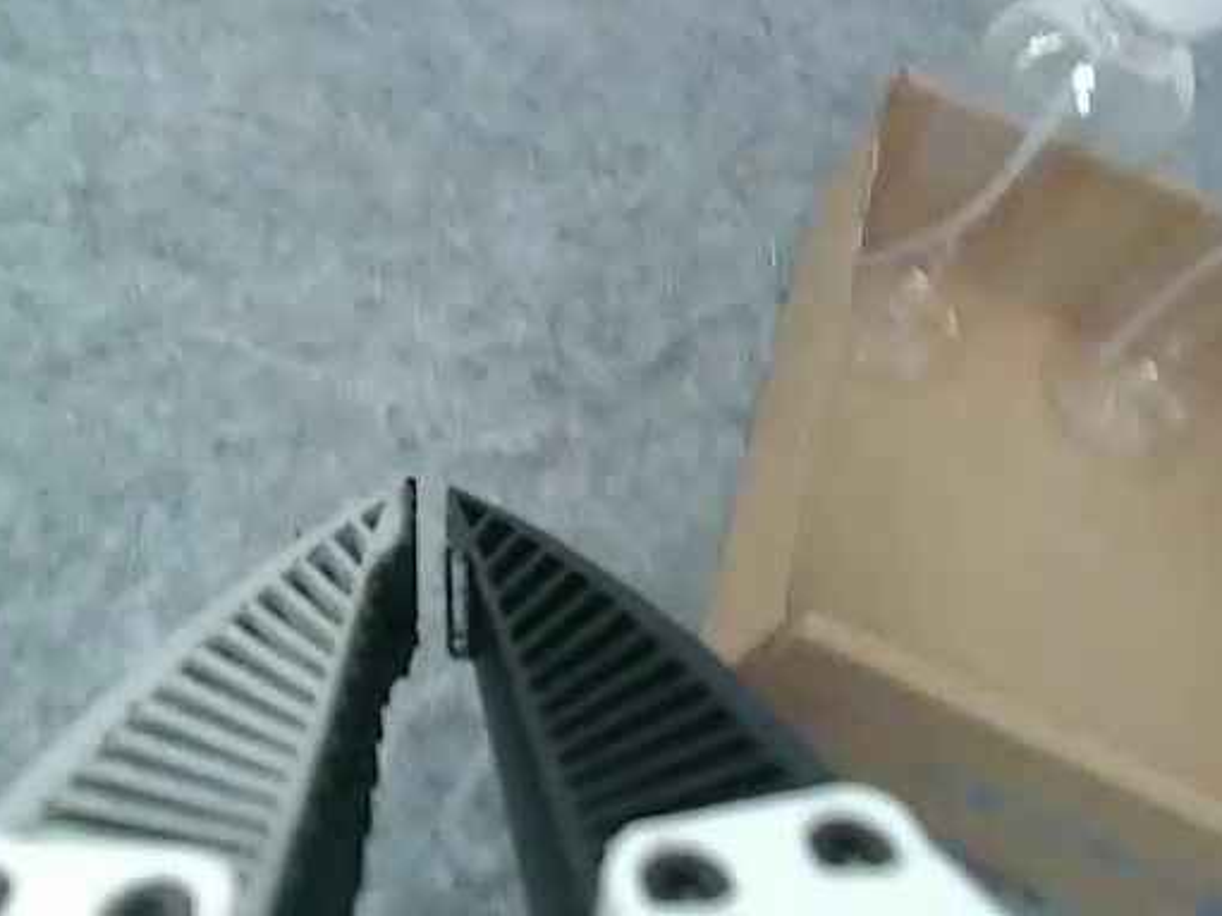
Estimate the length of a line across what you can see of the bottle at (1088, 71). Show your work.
Physical size ~ 4.4 cm
Opposite edges: (1021, 0), (1166, 153)
Size in the image = sqrt((1166 - 1021)**2 + (153 - 0)**2) = 211 px
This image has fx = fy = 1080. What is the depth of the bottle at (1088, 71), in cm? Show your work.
Distance from the camera = focal length * physical size / size in the image = 1080 * 4.4 / 211 = 22.5 cm
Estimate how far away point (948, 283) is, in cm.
29.4
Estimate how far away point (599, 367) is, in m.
0.259
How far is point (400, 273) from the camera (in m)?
0.261
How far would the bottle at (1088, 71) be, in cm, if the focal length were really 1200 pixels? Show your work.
Distance from the camera = focal length * physical size / size in the image = 1200 * 4.4 / 211 = 25.0 cm
